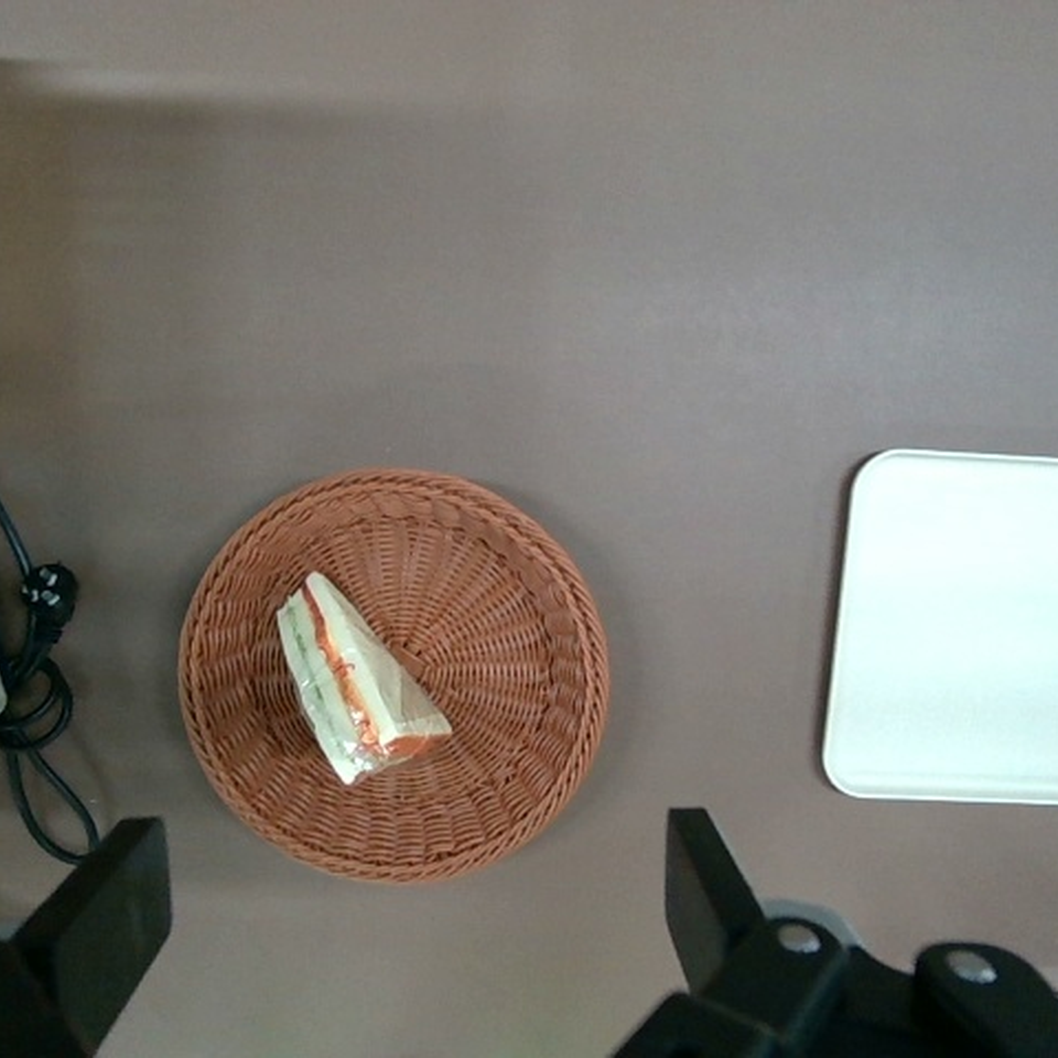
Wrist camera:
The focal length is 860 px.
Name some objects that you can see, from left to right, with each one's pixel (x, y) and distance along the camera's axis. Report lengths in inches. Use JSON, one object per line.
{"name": "wrapped sandwich", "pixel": [366, 715], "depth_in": 20.6}
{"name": "brown wicker basket", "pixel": [503, 629], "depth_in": 24.4}

